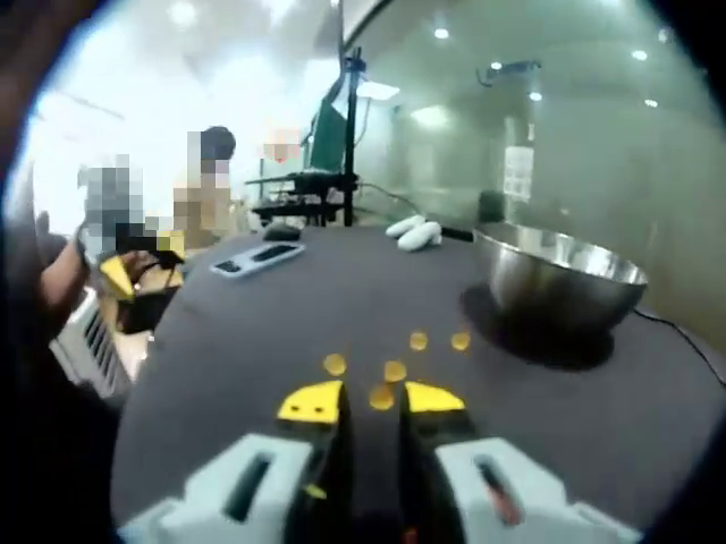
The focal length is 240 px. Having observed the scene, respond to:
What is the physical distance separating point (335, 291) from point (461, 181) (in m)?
0.650

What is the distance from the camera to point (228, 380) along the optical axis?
13.6 centimetres

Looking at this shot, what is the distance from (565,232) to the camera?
0.422 meters

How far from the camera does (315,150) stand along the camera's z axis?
0.692m

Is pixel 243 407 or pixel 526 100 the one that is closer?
pixel 243 407

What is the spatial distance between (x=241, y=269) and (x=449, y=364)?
1.023ft

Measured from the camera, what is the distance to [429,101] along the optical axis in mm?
750

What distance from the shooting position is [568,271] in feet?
0.381

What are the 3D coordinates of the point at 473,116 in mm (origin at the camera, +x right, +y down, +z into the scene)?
(317, -502, 589)

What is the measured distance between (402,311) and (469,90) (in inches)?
30.24

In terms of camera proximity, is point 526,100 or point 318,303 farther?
point 526,100

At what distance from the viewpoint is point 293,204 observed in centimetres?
165.2

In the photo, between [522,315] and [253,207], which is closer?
[522,315]

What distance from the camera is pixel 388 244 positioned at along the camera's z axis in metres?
0.513

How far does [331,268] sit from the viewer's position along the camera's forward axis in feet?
1.189

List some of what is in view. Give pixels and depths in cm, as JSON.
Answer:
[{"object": "bowl", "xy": [558, 283], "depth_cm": 12.7}, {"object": "table", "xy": [227, 340], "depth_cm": 17.7}]

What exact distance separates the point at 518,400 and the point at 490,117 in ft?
2.393

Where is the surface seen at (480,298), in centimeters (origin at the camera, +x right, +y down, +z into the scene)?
(13.2, 3.0, 27.4)
